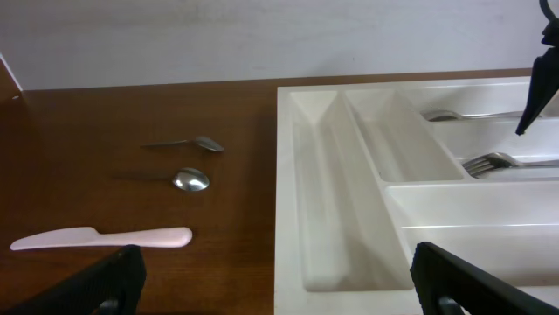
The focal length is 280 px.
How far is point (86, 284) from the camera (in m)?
0.068
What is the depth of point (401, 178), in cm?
32.6
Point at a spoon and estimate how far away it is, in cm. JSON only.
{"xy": [203, 140], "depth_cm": 38.7}
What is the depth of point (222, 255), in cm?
26.0
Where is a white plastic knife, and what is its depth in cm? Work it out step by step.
Pixel: (74, 236)
Opposite edges: (20, 238), (191, 236)
Size in the image = √((191 − 20)² + (238 − 236)²) = 171 px
Physical size ≈ 17.5 cm
Distance from the camera = focal length × physical size / size in the image = 280 × 17.5 / 171 = 28.7 cm
